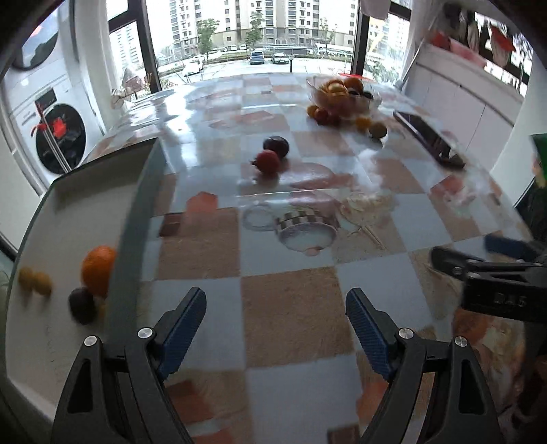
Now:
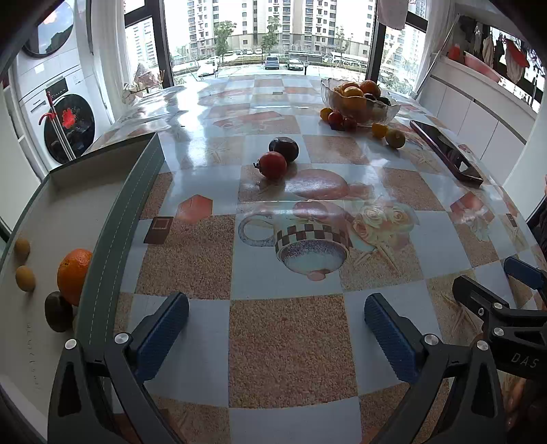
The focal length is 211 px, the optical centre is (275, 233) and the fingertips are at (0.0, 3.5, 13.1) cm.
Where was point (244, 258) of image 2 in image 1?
[249, 241]
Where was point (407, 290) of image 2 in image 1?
[390, 261]
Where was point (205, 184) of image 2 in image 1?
[208, 182]
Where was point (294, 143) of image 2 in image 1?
[284, 141]
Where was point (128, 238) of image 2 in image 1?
[143, 234]
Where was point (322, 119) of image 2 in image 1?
[309, 116]
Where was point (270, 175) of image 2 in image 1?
[266, 170]
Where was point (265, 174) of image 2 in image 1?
[261, 170]
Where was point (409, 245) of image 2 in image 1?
[391, 224]
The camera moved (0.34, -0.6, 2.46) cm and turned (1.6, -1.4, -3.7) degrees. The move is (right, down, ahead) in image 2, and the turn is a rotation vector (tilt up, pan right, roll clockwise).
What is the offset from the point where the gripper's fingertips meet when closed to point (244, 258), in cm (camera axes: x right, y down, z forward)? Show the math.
Match in image 1: (249, 241)
Lens distortion: too large to triangulate
Depth by eye ≈ 13.1 cm
Right of the camera = (x - centre x) × depth / focal length = (244 - 275) × 13.1 / 211 = -1.9 cm
Down from the camera = (y - centre y) × depth / focal length = (258 - 233) × 13.1 / 211 = 1.6 cm
Offset = (right, down, depth) - fingertips = (-1.9, 1.6, 13.1) - (0.0, 3.5, 13.1) = (-1.9, -1.9, 0.0) cm
Between the fingers? no
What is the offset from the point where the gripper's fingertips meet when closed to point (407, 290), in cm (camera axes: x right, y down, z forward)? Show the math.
Match in image 1: (390, 261)
Lens distortion: too large to triangulate
Depth by eye ≈ 11.5 cm
Right of the camera ≈ 8.6 cm
Down from the camera ≈ 3.7 cm
Offset = (right, down, depth) - fingertips = (8.6, 3.7, 11.5) - (0.0, 3.5, 13.1) = (8.6, 0.2, -1.6) cm
Between the fingers? no
